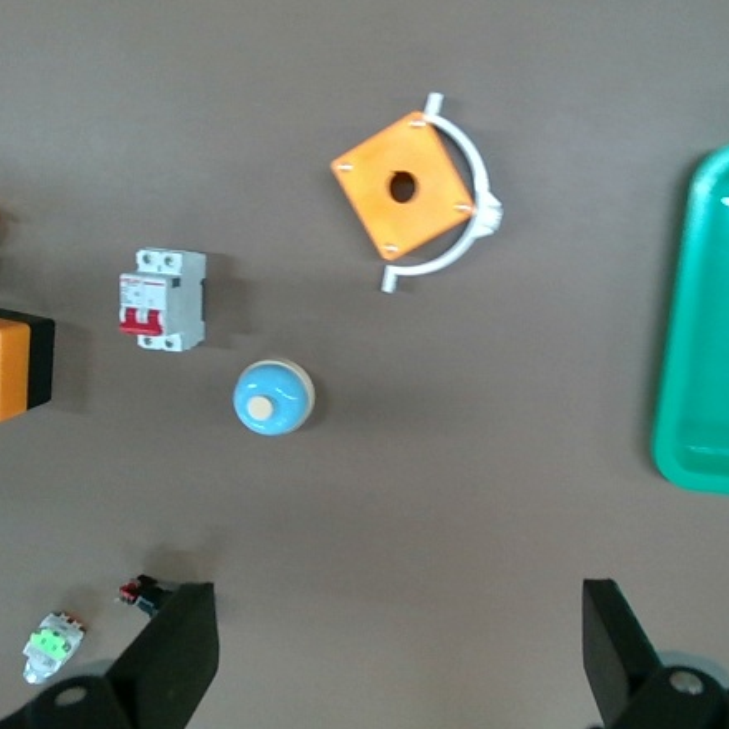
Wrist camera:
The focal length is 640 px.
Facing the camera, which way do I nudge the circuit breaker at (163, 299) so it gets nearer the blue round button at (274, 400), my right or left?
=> left
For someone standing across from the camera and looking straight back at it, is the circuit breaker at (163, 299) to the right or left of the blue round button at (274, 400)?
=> right
